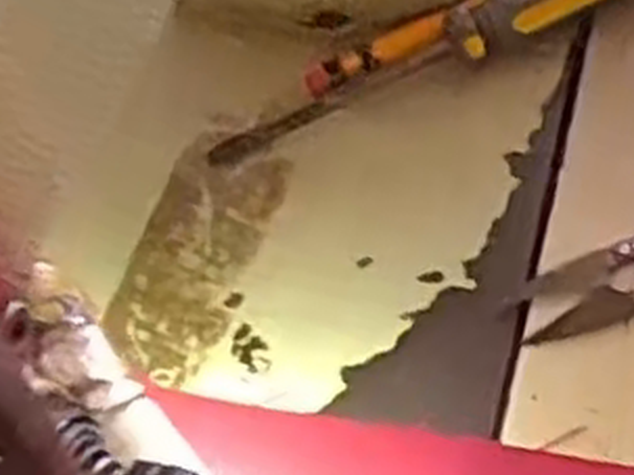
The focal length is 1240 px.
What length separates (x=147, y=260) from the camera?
0.385m

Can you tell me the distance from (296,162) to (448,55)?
0.061 metres

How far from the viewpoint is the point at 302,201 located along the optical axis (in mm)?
388

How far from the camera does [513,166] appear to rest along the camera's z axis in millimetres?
383

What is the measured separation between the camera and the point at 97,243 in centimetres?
39.5

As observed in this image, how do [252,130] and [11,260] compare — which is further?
[252,130]

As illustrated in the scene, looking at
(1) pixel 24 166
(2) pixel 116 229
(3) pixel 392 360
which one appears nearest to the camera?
(1) pixel 24 166

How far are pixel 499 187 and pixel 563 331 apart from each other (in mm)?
58

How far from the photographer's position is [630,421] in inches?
12.65

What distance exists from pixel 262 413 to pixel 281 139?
0.328ft

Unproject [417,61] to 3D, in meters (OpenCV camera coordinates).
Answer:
(0.033, -0.058, 0.407)

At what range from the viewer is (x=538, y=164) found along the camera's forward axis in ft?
1.258

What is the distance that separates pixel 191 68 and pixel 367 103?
66 mm

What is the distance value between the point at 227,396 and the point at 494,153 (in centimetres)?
11.3

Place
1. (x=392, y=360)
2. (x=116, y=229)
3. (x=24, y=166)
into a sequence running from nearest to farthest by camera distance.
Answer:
(x=24, y=166)
(x=392, y=360)
(x=116, y=229)

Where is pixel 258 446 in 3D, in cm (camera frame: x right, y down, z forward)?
(-1.5, 5.5, 33.2)

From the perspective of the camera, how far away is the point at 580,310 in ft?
1.123

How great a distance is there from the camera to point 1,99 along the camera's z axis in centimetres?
17.4

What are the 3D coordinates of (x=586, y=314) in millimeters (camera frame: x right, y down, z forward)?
(76, 22, 341)

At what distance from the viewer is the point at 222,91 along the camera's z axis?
42.2 cm

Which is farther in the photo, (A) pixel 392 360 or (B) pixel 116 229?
(B) pixel 116 229

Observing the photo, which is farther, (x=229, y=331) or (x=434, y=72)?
(x=434, y=72)

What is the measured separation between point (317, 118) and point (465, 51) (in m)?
0.053
